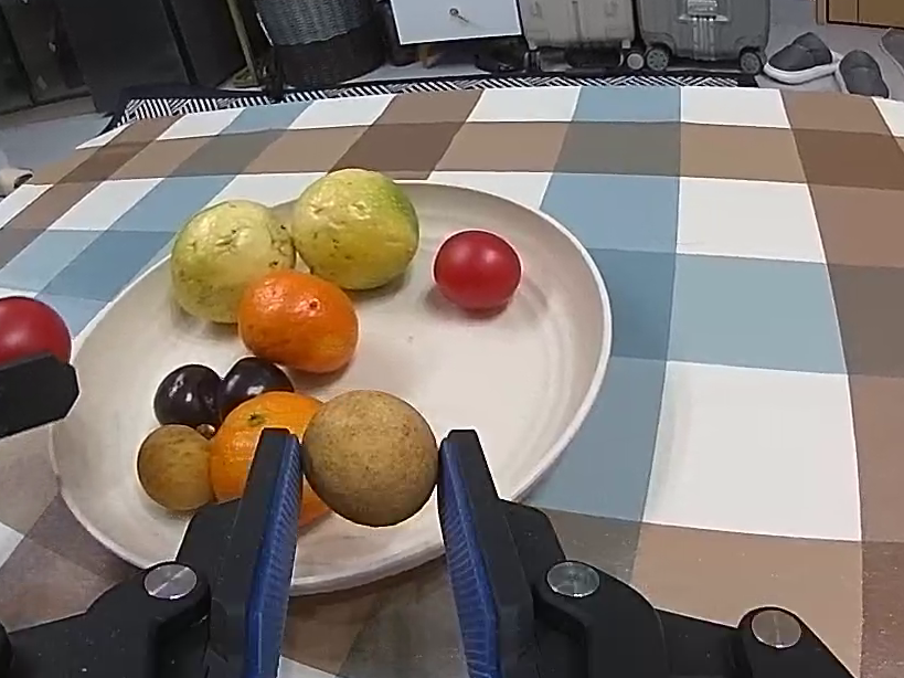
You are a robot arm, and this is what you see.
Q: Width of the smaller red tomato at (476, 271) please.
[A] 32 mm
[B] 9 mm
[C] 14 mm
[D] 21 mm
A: A
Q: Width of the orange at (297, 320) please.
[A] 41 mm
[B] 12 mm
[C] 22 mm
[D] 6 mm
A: A
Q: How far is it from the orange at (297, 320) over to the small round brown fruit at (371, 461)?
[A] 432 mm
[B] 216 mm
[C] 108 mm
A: C
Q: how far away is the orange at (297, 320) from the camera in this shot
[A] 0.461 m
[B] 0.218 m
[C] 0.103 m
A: B
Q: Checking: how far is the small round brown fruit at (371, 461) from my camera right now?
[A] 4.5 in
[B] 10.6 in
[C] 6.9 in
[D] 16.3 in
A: A
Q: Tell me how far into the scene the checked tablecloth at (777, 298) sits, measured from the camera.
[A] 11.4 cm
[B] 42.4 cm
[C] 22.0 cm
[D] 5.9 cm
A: C
